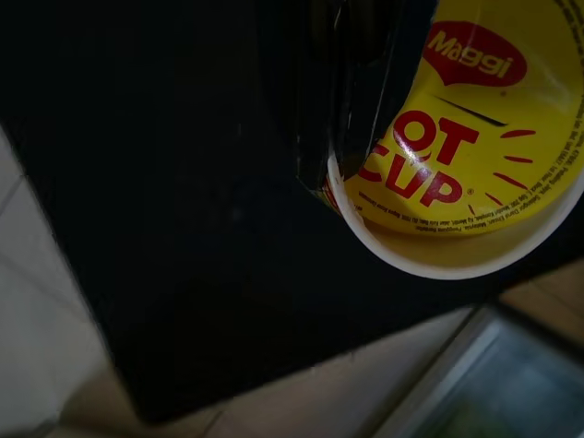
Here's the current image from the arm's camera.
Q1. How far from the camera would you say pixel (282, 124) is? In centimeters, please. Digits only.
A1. 7.9

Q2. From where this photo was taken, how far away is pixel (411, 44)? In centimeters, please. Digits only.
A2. 6.6

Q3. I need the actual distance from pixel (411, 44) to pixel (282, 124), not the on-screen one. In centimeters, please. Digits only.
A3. 3.0

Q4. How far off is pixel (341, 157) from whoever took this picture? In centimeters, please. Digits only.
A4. 8.9

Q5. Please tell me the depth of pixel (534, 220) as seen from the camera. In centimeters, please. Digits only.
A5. 10.7

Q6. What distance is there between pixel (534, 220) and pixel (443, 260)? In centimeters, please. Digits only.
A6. 3.0

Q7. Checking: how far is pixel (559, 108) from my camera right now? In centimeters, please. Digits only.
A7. 10.1

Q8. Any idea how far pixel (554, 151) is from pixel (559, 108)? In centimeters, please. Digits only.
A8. 1.2

